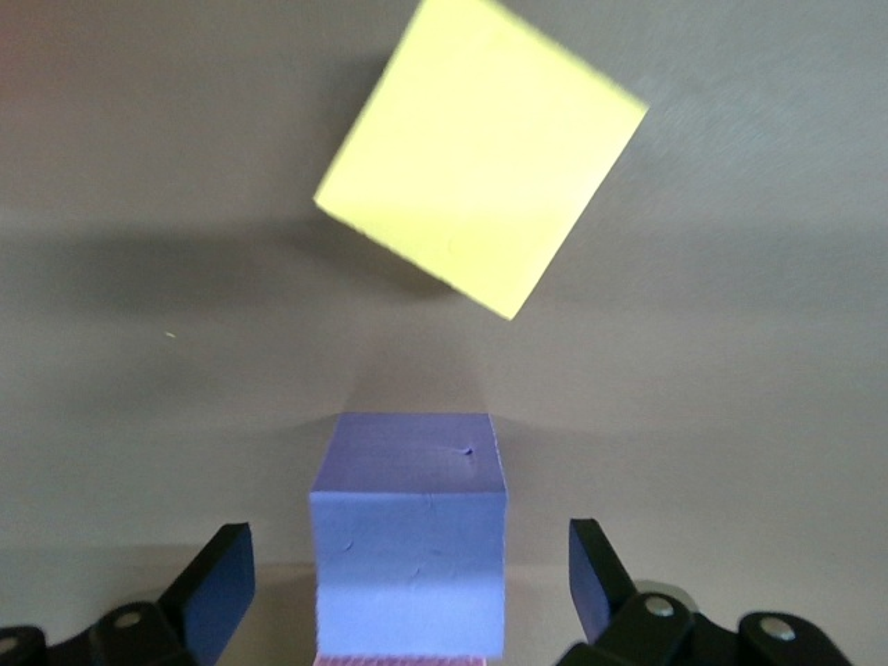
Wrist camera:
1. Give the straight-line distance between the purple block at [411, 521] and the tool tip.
roughly 0.005 m
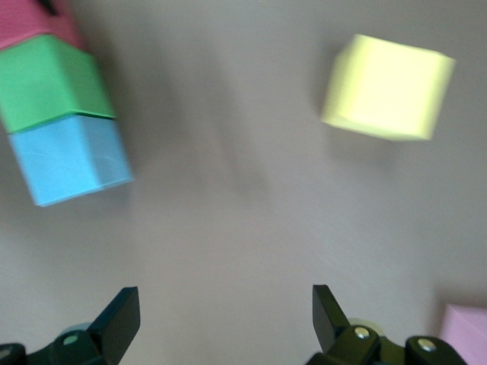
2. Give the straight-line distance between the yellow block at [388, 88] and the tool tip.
roughly 0.181 m
